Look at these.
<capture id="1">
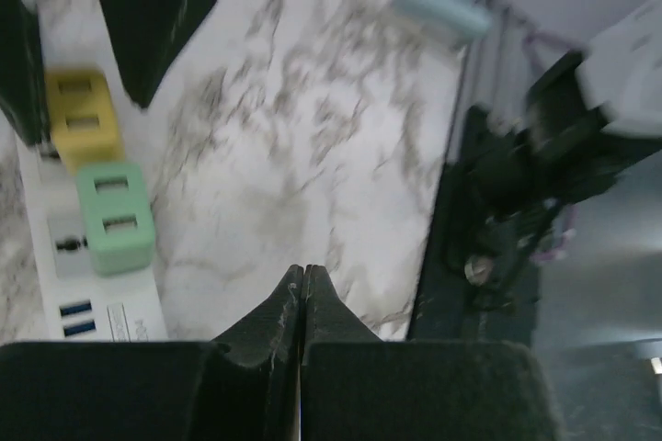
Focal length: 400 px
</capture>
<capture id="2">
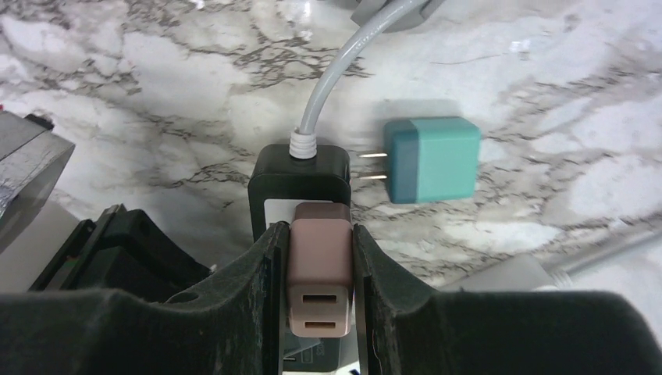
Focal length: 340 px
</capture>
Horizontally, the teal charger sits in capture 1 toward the left.
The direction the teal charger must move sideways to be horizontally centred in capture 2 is left.
